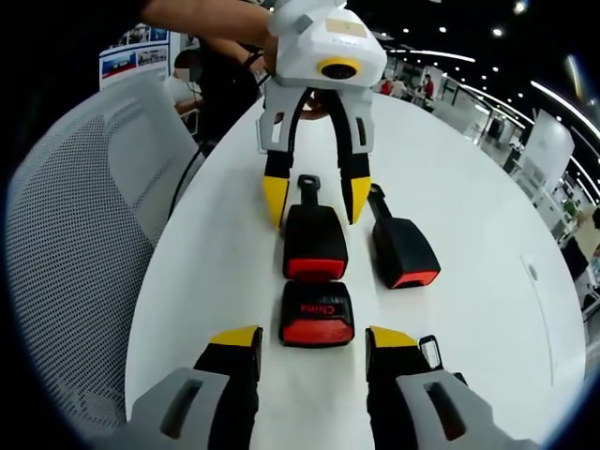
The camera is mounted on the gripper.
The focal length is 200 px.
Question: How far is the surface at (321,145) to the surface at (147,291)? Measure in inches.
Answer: 14.0 in

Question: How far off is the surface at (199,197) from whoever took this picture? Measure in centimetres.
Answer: 23.0 cm

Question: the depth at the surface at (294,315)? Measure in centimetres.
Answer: 11.9 cm

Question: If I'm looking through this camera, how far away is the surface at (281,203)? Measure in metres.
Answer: 0.175 m

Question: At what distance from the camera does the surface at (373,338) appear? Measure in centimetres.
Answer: 8.8 cm

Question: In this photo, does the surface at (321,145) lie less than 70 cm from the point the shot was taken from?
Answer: yes

